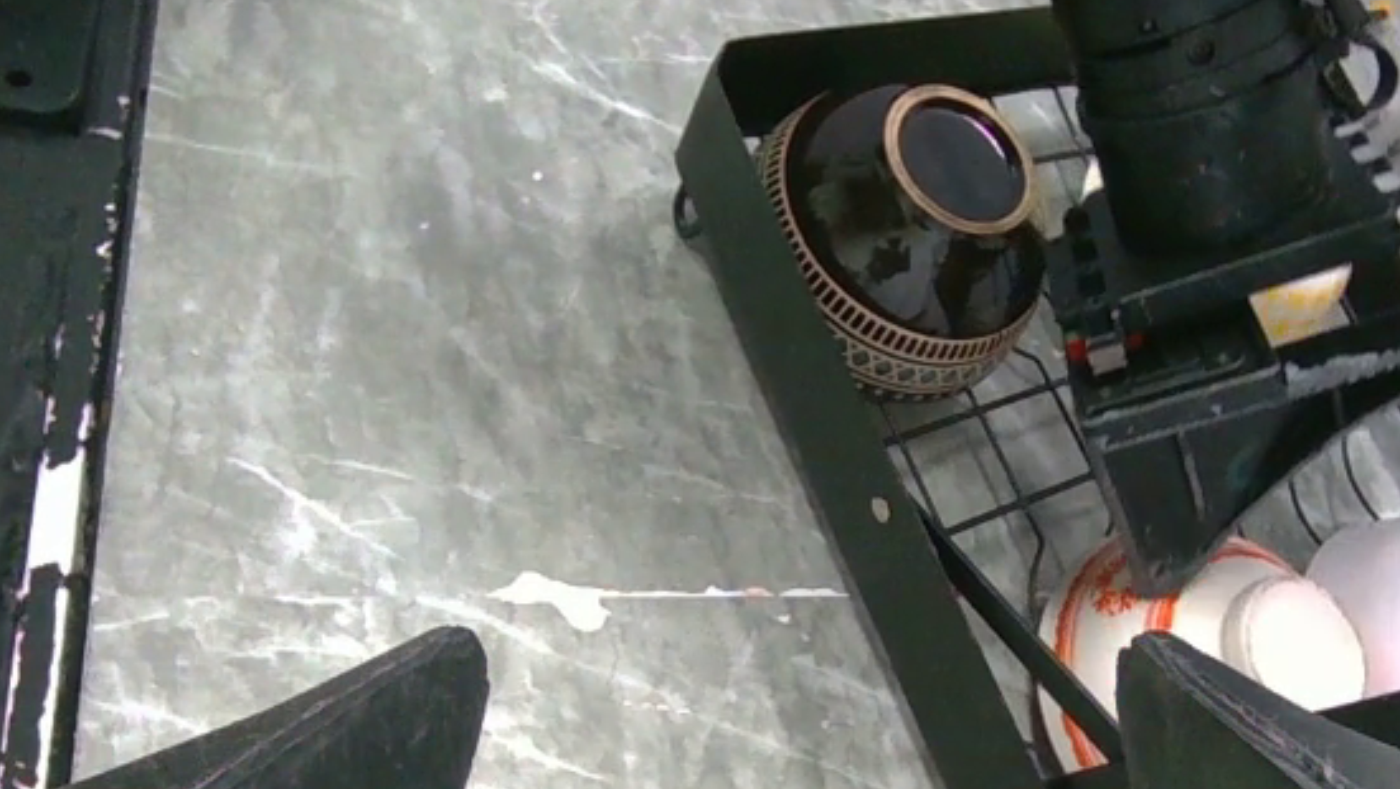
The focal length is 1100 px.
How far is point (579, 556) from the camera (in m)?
0.34
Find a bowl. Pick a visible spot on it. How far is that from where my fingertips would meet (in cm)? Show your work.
Where the fingertips would meet: at (799, 655), depth ~ 14.9 cm
Bowl: at (899, 181), depth ~ 32.8 cm
Ahead = object depth - fingertip depth = 32.8 - 14.9 = 17.9 cm
Right of the fingertips ~ 2.3 cm
Down from the fingertips ~ -11.9 cm
Total distance = sqrt(ahead**2 + right**2 + down**2) = sqrt(17.9**2 + 2.3**2 + (-11.9)**2) = 21.6 cm
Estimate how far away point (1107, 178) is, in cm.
28.2
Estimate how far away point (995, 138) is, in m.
0.35
